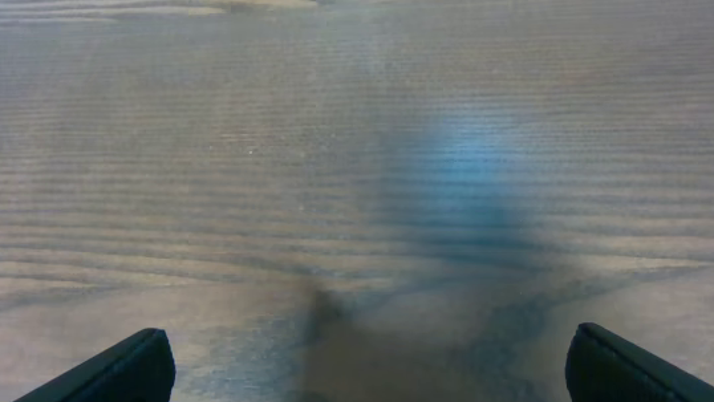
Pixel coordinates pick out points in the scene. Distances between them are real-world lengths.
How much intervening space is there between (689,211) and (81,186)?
293 mm

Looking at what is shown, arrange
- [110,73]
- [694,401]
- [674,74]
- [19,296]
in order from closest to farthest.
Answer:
1. [694,401]
2. [19,296]
3. [674,74]
4. [110,73]

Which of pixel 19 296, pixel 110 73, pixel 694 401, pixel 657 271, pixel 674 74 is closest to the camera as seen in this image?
pixel 694 401

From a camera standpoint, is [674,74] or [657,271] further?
[674,74]

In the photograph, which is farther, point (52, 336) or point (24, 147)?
point (24, 147)

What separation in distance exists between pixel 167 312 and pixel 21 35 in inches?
9.23

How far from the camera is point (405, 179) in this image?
0.208 metres

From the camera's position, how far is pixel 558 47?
0.786ft

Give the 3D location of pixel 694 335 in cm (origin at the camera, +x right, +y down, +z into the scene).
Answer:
(13.1, 5.2, 16.4)

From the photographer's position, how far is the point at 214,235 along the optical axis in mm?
203

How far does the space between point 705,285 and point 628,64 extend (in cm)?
12.3

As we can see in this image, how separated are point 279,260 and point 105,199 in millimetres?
99

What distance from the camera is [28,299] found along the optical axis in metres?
0.197

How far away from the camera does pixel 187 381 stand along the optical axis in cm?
17.4

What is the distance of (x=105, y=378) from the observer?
0.074m

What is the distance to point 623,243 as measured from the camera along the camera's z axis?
184 mm

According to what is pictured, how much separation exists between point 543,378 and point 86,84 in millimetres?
288

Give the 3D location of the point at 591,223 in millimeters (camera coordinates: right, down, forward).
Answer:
(104, 10, 189)

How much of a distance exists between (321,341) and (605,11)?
0.806 ft

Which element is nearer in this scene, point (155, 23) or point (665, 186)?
point (665, 186)

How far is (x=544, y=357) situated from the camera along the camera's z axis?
0.544 feet

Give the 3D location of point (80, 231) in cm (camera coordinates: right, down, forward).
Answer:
(-13.5, 1.5, 21.1)

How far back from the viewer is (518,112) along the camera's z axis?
0.221m
